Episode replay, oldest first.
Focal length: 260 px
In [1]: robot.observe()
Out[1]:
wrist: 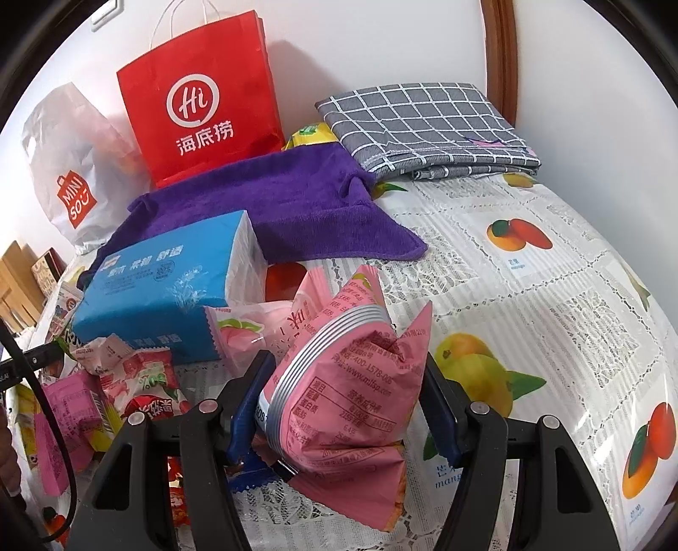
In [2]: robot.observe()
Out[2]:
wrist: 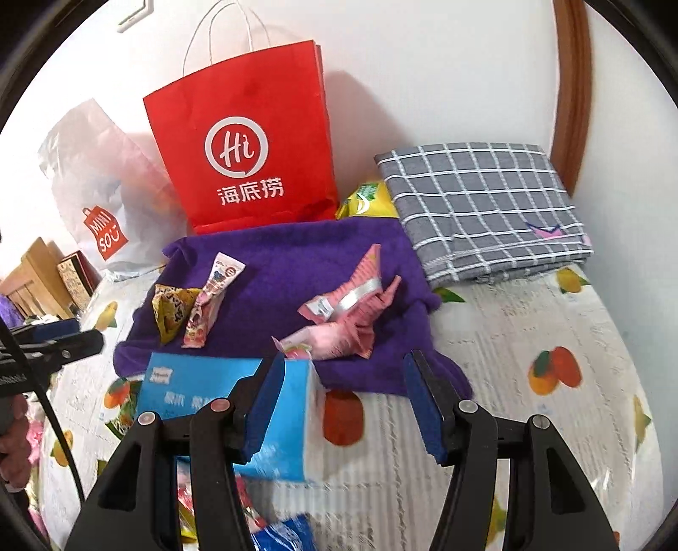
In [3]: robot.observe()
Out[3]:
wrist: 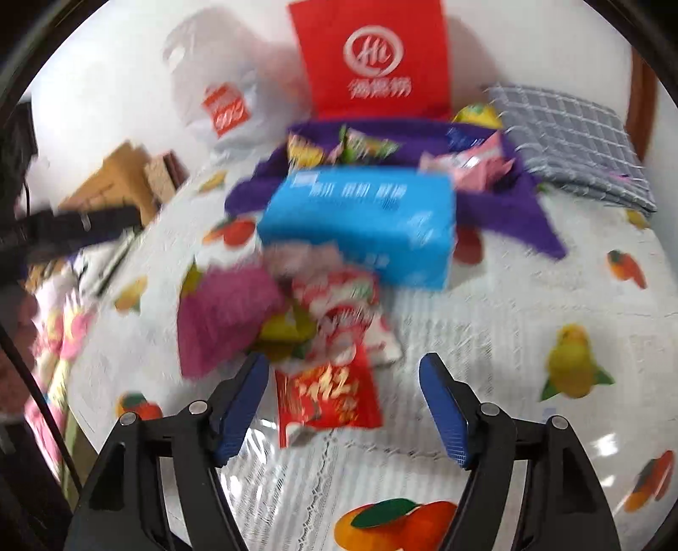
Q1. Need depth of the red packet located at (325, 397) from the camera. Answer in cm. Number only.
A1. 14.1

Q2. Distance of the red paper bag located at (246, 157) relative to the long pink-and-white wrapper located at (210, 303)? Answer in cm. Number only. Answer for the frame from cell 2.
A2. 18.1

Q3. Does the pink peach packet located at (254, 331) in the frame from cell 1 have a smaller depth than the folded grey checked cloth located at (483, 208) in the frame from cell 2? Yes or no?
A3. Yes

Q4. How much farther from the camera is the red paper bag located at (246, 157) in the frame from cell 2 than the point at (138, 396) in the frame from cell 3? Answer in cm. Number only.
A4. 9.2

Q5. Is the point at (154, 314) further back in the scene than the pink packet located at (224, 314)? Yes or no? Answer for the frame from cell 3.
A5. Yes

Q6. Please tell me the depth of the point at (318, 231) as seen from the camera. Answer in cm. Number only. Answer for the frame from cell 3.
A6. 18.5

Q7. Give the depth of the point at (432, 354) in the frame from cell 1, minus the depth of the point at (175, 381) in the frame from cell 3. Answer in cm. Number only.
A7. -4.6

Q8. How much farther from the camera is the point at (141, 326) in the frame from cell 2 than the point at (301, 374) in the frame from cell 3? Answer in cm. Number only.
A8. 8.9

